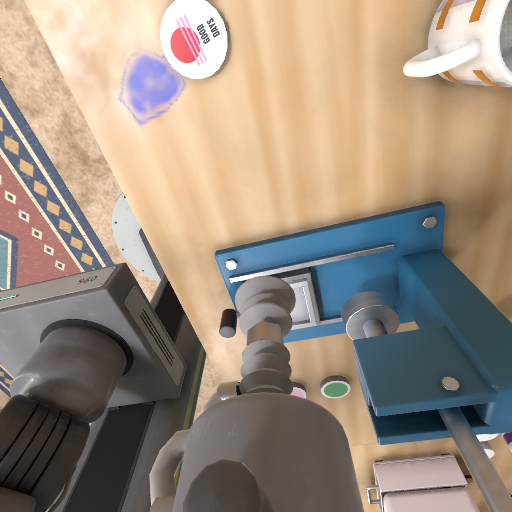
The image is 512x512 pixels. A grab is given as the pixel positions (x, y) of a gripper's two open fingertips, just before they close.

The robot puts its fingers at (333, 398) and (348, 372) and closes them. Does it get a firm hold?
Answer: Yes

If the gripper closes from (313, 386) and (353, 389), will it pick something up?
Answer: Yes

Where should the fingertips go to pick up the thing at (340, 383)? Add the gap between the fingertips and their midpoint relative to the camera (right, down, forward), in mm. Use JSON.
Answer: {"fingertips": [[313, 388], [356, 382]], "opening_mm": 76, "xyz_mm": [140, 230, 534]}

